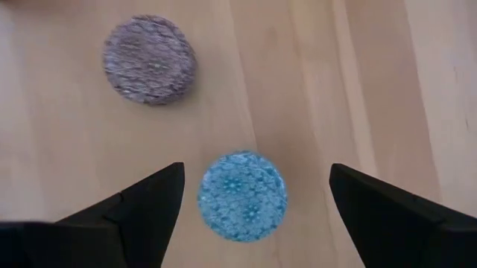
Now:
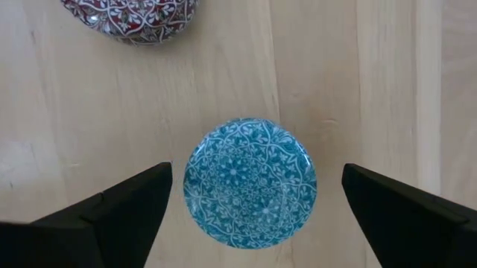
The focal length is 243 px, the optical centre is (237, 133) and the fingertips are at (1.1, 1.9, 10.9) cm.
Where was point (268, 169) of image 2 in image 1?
[255, 185]
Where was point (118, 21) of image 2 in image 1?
[148, 95]
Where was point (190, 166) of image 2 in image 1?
[204, 179]
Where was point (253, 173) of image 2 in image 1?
[245, 187]
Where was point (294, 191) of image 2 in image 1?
[271, 202]
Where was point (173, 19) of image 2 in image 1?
[180, 90]
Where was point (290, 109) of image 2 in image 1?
[263, 139]
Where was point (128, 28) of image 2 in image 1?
[154, 99]
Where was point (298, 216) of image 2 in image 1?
[273, 219]
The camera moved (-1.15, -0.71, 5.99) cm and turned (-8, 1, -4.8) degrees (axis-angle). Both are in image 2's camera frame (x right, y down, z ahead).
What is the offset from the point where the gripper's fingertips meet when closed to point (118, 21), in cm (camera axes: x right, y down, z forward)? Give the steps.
In image 1: (148, 95)
Lens distortion: small
With the camera's turn undone = (148, 95) rotated by (8, -1, 4.8) degrees = (145, 51)
Disparity in y = 51 - 21 = 30 px
Pixels from centre = 51 - 133 = -82 px
Depth = (focal length * move down - pixels from centre * move ahead) / disparity = (243 * (-0.71) - (-82) * 5.99) / 30 = (-172.53 - (-491.18)) / 30 = 318.65 / 30 = 10.6 cm
Right of the camera = (x - centre x) * depth / focal length = (118 - 237) * 10.6 / 243 = -5.2 cm
Down from the camera = (y - centre y) * depth / focal length = (21 - 133) * 10.6 / 243 = -4.9 cm
From the fingertips = (right, down, depth) - fingertips = (-5.2, -4.9, 10.6) - (1.1, 1.9, 10.9) = (-6.3, -6.8, -0.3) cm
Between the fingers? no
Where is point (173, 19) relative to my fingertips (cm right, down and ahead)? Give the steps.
In image 1: (180, 90)
Lens distortion: small
With the camera's turn undone = (180, 90) rotated by (8, -1, 4.8) degrees = (179, 49)
Disparity in y = 49 - 19 = 30 px
Pixels from centre = 49 - 133 = -84 px
Depth = (focal length * move down - pixels from centre * move ahead) / disparity = (243 * (-0.71) - (-84) * 5.99) / 30 = (-172.53 - (-503.16)) / 30 = 330.63 / 30 = 11.0 cm
Right of the camera = (x - centre x) * depth / focal length = (173 - 237) * 11.0 / 243 = -2.9 cm
Down from the camera = (y - centre y) * depth / focal length = (19 - 133) * 11.0 / 243 = -5.2 cm
From the fingertips = (right, down, depth) - fingertips = (-2.9, -5.2, 11.0) - (1.1, 1.9, 10.9) = (-4.0, -7.1, 0.1) cm
Between the fingers? no
